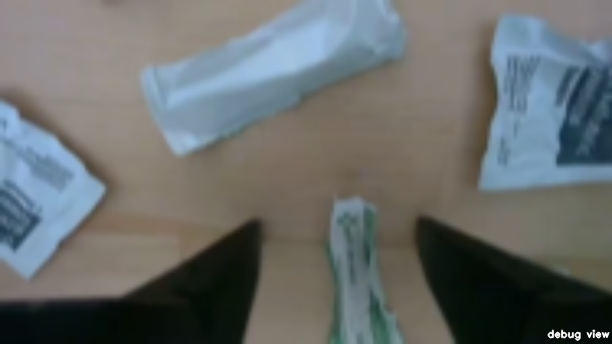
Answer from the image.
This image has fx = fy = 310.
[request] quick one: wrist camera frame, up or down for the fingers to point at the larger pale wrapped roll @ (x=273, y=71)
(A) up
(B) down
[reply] (A)
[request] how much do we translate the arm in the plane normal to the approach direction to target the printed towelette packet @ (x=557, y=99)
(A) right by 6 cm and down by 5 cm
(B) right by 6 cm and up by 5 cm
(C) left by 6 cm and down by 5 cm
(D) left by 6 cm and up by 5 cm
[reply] (B)
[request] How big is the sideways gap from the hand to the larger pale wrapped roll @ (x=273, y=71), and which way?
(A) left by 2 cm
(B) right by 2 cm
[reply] (A)
